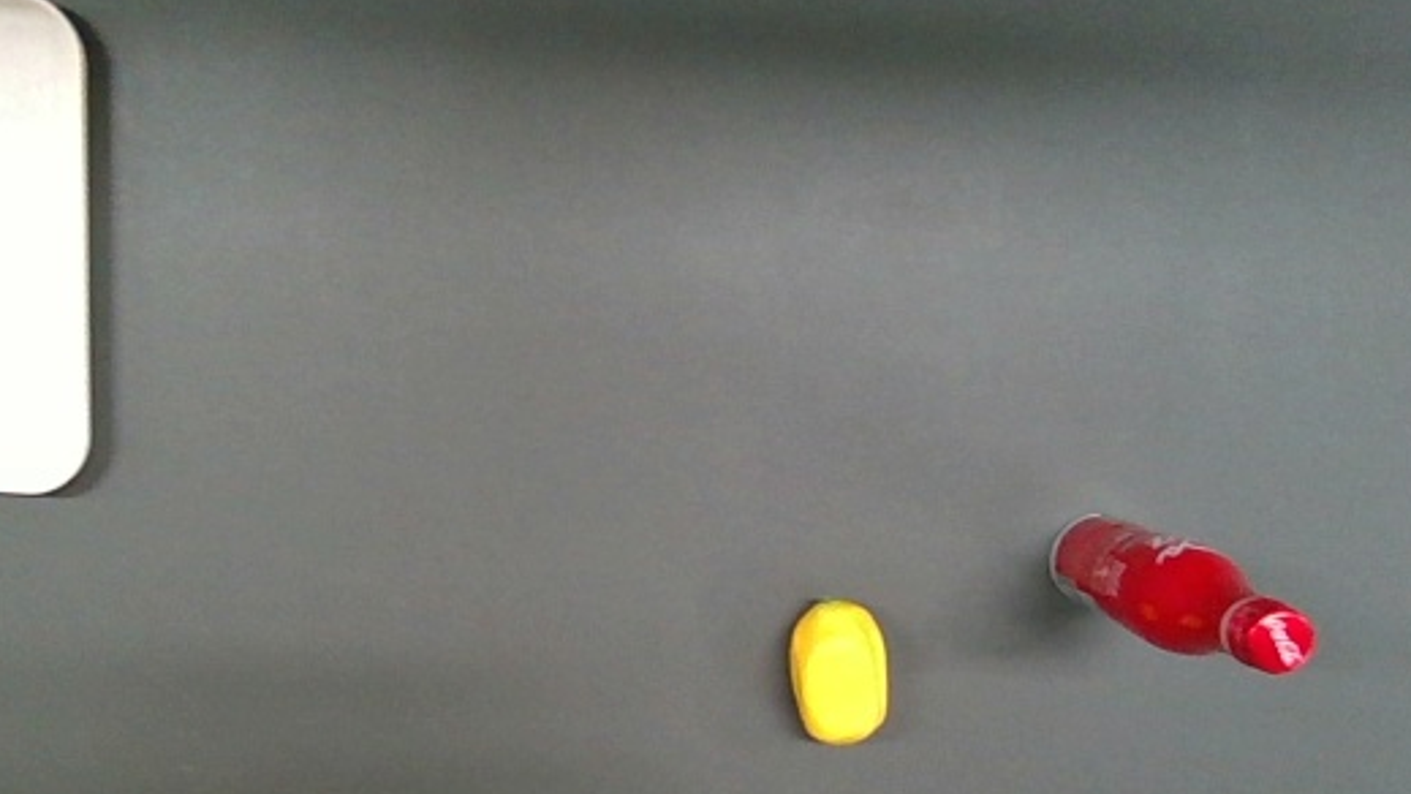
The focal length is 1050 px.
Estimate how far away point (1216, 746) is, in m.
0.60
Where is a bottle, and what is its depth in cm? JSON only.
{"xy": [1170, 588], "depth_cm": 45.7}
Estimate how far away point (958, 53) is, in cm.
54.7
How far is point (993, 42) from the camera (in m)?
0.55
